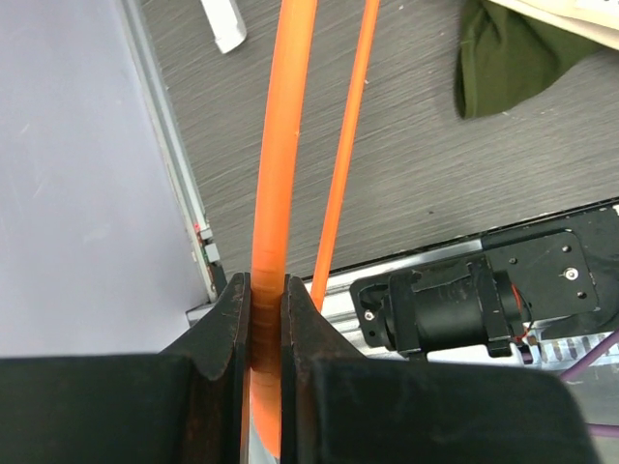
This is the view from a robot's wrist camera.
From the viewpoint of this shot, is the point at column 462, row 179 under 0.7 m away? yes
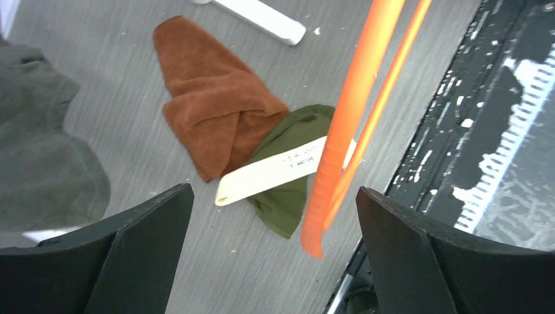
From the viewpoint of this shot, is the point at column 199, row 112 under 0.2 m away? no
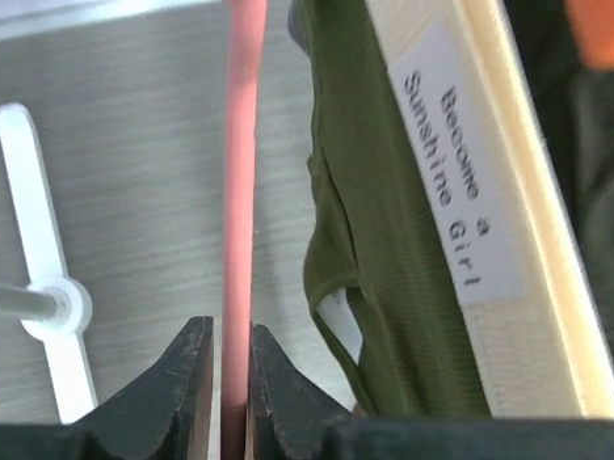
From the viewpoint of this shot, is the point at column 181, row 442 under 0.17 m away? yes
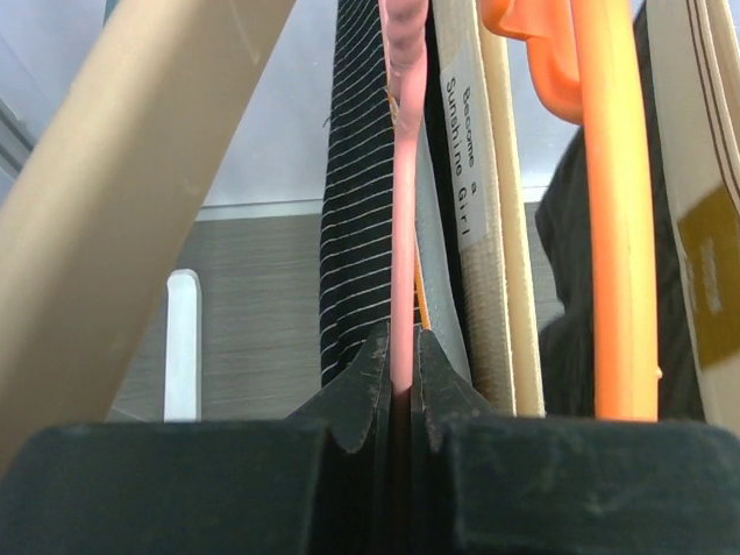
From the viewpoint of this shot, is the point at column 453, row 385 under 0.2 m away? yes
